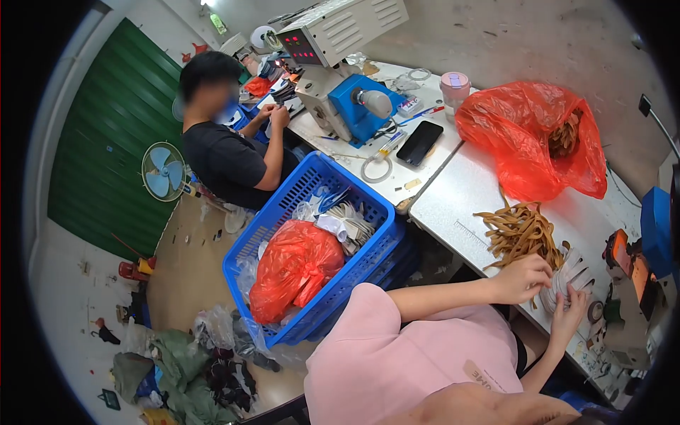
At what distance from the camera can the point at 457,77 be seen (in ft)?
1.526

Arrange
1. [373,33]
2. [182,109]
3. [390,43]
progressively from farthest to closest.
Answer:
1. [390,43]
2. [182,109]
3. [373,33]

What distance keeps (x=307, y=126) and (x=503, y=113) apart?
2.402ft

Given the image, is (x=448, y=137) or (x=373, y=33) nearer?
(x=373, y=33)

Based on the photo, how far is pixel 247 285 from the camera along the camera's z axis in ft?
2.426

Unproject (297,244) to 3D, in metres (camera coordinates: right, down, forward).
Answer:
(-0.173, 0.096, 0.636)

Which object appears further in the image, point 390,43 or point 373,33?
point 390,43

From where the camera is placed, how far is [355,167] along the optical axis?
2.149 feet

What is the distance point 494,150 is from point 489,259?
0.264 meters

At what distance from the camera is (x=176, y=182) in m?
1.272

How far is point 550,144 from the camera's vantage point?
37.3 cm

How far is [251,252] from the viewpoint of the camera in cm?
81.6

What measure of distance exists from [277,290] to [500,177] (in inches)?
26.38

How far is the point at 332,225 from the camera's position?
2.208 ft

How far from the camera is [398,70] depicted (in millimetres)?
801

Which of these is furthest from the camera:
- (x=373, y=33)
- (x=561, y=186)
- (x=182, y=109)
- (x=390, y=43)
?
(x=390, y=43)

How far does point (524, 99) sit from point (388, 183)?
44.9 cm

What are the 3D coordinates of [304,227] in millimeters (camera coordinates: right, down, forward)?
(-163, 49, 692)

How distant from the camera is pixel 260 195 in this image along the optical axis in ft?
2.522

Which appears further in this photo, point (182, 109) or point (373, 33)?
point (182, 109)

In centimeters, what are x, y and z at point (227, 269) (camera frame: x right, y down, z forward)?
(-49.9, 22.5, 72.8)

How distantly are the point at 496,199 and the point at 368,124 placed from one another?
44.2 centimetres

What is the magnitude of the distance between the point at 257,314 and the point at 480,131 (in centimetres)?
80.7
